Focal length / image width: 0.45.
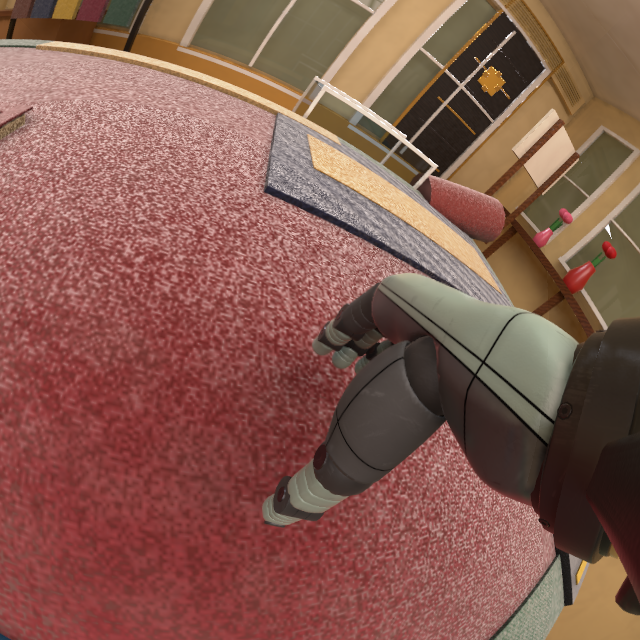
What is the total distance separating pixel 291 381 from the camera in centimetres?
26.5

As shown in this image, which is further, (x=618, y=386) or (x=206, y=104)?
(x=206, y=104)

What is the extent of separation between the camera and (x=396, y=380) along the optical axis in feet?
0.29

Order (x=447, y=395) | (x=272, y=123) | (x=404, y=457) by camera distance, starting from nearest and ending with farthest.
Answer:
(x=447, y=395)
(x=404, y=457)
(x=272, y=123)

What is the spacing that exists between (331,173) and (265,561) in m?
0.69

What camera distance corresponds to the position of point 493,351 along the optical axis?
0.07 metres

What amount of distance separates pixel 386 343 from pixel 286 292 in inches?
5.77

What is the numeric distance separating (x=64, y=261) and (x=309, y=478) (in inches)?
10.50

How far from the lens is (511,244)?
265.5cm

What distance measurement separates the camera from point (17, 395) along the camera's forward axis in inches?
4.61

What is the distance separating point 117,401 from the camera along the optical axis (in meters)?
0.17

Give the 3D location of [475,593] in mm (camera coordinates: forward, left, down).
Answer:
(209, -193, 340)

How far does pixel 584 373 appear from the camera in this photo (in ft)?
0.15

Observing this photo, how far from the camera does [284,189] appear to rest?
0.45m

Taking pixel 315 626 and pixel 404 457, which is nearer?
pixel 404 457

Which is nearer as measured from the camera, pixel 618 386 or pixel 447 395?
pixel 618 386

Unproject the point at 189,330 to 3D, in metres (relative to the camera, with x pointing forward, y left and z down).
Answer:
(0.234, 0.112, 0.009)

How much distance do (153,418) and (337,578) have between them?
0.19 m

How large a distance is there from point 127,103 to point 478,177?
11.669 feet

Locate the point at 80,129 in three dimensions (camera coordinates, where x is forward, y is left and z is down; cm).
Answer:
(27.4, 37.6, -29.9)

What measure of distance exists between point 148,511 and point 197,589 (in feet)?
0.21

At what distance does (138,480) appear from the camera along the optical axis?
14.5 centimetres

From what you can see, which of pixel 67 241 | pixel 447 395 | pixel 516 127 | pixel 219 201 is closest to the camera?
pixel 447 395
